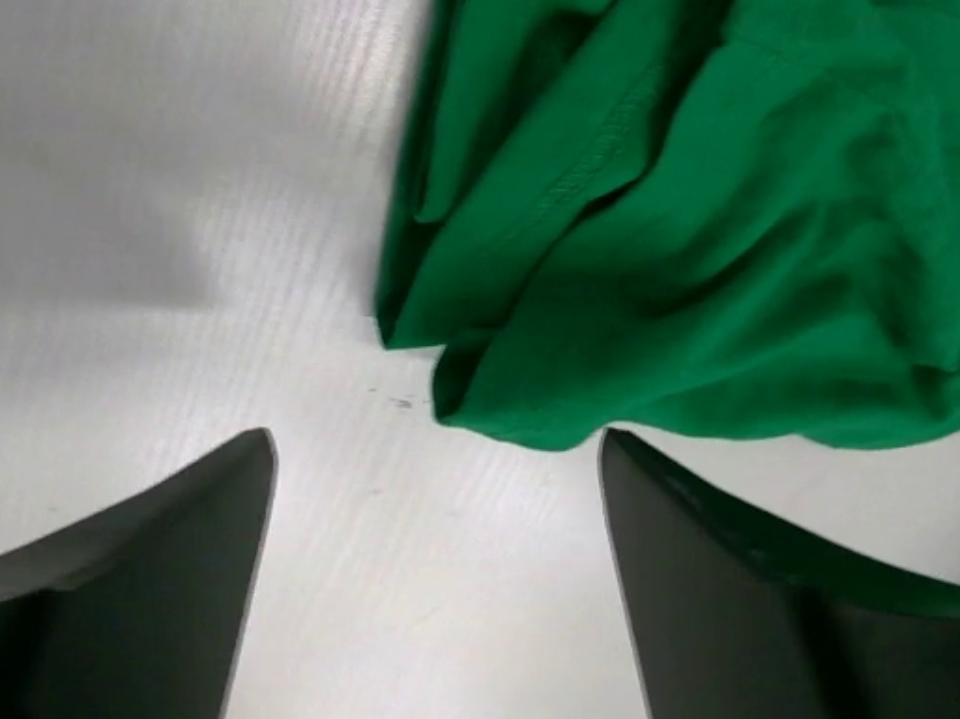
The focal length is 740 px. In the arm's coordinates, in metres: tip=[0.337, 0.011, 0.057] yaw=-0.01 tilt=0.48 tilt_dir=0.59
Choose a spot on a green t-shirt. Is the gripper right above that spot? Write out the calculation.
Green t-shirt: pixel (719, 178)
Where the gripper would land: (358, 321)
Error right in the image ≈ 0.085 m
Error up in the image ≈ 0.034 m
Image right, in the arm's axes = (cos(yaw), sin(yaw)) = (cos(-0.01), sin(-0.01)) = (1.000, -0.010)
Image up, in the arm's axes = (-sin(yaw), cos(yaw)) = (0.010, 1.000)
Move = error right × image right + error up × image up = 0.085 × (1.000, -0.010) + 0.034 × (0.010, 1.000) = (0.085, 0.033) m
New position = tip + move = (0.337, 0.011) + (0.085, 0.033) = (0.422, 0.044) m
Distance to move = √(0.085² + 0.033²) = 0.091 m
Lined up (within 0.02 m)? 0.091 ≥ 0.02, so no
